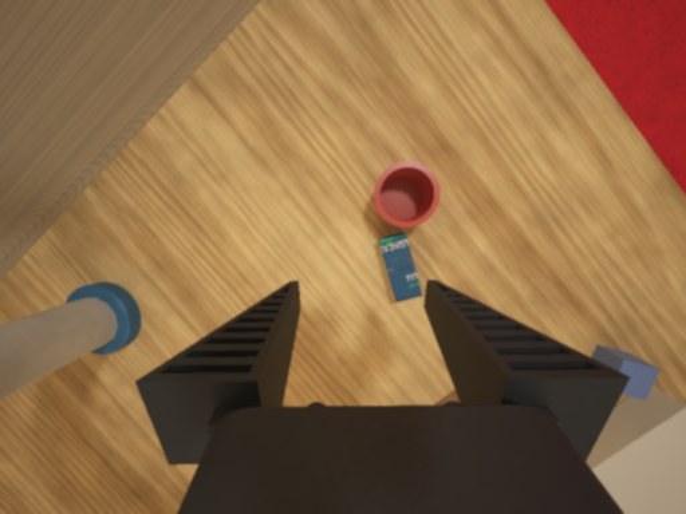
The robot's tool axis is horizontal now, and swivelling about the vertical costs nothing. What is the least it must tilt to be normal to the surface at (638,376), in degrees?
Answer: approximately 90°
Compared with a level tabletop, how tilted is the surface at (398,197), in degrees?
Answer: approximately 0°
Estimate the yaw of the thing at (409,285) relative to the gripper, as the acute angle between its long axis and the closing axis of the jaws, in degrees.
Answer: approximately 74°
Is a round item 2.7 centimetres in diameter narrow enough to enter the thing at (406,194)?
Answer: yes
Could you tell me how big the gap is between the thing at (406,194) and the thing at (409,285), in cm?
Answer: approximately 0.7 centimetres
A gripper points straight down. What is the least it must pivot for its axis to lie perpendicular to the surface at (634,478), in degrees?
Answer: approximately 0°
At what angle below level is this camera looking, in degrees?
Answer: approximately 80°
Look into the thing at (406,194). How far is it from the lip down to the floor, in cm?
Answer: approximately 5.2 centimetres
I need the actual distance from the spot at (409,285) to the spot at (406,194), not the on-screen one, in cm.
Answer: approximately 9.6 centimetres
